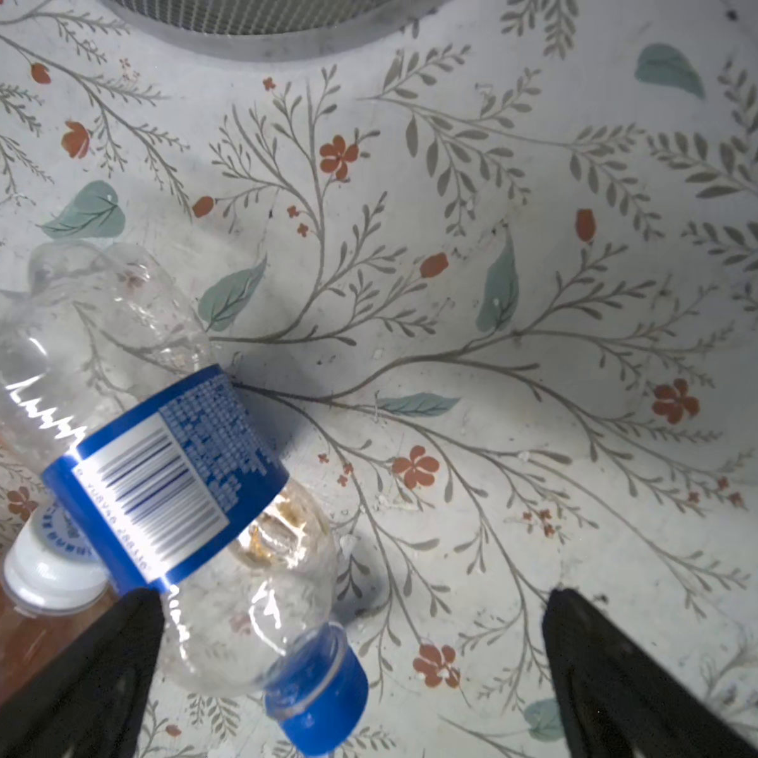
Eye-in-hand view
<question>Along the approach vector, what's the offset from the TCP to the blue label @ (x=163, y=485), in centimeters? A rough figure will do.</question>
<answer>2 centimeters</answer>
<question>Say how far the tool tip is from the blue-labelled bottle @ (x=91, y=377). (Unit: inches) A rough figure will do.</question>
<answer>3 inches</answer>
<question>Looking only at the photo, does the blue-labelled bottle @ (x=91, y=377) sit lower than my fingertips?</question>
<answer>no</answer>
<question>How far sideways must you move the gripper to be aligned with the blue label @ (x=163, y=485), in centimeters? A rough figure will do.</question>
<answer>left: 5 centimeters</answer>
